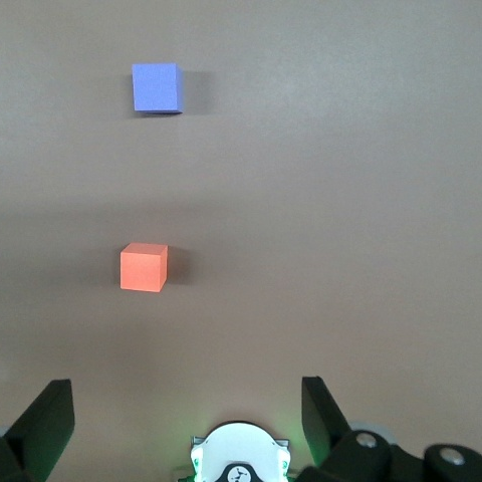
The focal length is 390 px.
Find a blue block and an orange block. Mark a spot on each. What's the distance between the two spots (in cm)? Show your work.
Blue block: pixel (158, 94), depth ≈ 52.8 cm
Orange block: pixel (143, 261), depth ≈ 59.7 cm
Gap across the image ≈ 23.3 cm
Depth gap = 59.7 - 52.8 = 6.9 cm
Total distance = sqrt(gap across the image^2 + depth gap^2) = sqrt(23.3^2 + 6.9^2) = 24.3 cm
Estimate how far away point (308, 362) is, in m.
0.692
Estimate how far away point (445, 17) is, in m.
0.534
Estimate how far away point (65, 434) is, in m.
0.143
